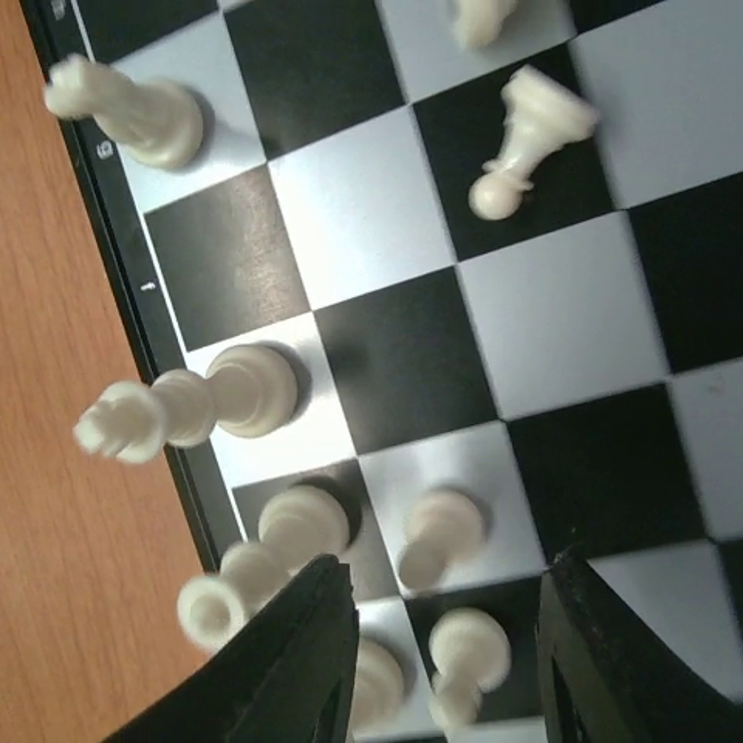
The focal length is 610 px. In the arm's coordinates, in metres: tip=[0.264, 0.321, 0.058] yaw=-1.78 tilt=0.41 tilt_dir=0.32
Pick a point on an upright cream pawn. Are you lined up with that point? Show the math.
Upright cream pawn: pixel (469, 641)
Spot straight below the gripper: (470, 537)
Error right in the picture ≈ 0.000 m
Error up in the picture ≈ -0.023 m
Picture right, in the arm's axes = (cos(yaw), sin(yaw)) = (cos(-1.78), sin(-1.78)) = (-0.208, -0.978)
Picture up, in the arm's axes = (-sin(yaw), cos(yaw)) = (0.978, -0.208)
Move = error right × picture right + error up × picture up = 0.000 × (-0.208, -0.978) + (-0.023) × (0.978, -0.208) = (-0.022, 0.005) m
Target = tip + move = (0.264, 0.321) + (-0.022, 0.005) = (0.242, 0.326) m
Distance to move = √((-0.022)² + 0.005²) = 0.023 m
Lined up (within 0.02 m)? 0.023 ≥ 0.02, so no
